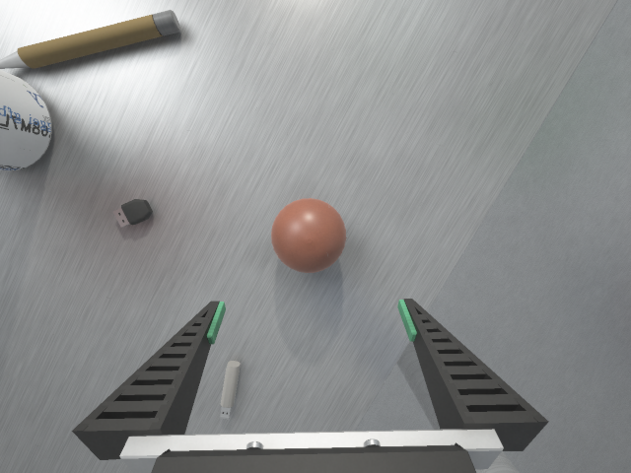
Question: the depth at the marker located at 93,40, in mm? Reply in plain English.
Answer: It's roughly 205 mm from the lens.

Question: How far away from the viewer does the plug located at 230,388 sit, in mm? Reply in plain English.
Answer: Around 246 mm.

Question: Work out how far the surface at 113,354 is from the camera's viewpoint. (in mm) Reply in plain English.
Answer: 249 mm.

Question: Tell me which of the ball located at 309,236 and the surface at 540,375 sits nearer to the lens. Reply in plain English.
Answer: The ball located at 309,236.

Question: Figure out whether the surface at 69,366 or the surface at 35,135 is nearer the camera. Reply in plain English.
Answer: The surface at 35,135, I think.

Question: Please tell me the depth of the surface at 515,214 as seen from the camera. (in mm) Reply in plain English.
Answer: Roughly 900 mm.

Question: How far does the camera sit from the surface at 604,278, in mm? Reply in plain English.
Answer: It's about 939 mm away.

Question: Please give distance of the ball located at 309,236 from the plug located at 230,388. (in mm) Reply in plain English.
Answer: approx 164 mm

